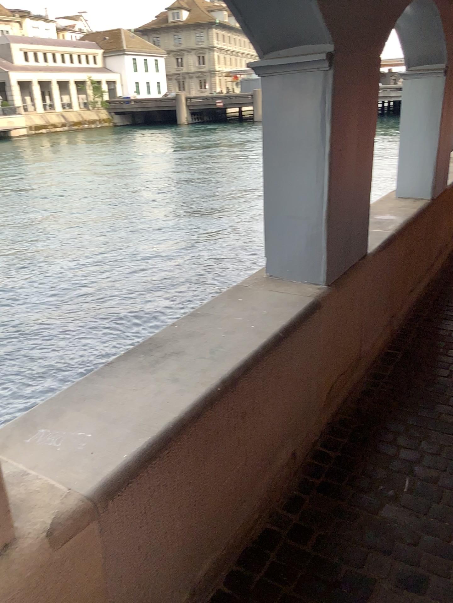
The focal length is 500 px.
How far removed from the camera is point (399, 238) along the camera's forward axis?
2.88m

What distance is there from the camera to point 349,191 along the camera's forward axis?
87.2 inches

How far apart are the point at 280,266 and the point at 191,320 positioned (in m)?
0.61

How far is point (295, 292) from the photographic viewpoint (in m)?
2.18

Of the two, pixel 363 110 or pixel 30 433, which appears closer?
pixel 30 433

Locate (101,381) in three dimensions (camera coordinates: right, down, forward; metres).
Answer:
(-0.39, 0.28, 1.60)

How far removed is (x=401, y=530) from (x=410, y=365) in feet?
4.16

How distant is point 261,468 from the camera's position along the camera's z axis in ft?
5.89

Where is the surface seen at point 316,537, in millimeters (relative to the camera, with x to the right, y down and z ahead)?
(326, 873, 1812)

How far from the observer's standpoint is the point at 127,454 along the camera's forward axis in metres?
1.23

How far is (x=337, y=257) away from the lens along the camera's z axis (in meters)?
2.27

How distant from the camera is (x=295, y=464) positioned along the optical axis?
2059 mm

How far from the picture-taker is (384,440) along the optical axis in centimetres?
230

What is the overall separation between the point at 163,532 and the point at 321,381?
3.44ft

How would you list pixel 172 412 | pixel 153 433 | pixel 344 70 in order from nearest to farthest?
pixel 153 433 → pixel 172 412 → pixel 344 70

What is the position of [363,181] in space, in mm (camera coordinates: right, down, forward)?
(625, -515, 2281)

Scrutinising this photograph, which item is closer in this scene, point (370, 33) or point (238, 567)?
point (238, 567)

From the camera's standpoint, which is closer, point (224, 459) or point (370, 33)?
point (224, 459)

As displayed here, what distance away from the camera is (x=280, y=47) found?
2.02m

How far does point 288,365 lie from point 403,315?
1.62 metres

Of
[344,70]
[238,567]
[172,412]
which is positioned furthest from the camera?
[344,70]

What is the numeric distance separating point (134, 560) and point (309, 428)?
108 cm

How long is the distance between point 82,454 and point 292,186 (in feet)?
4.82
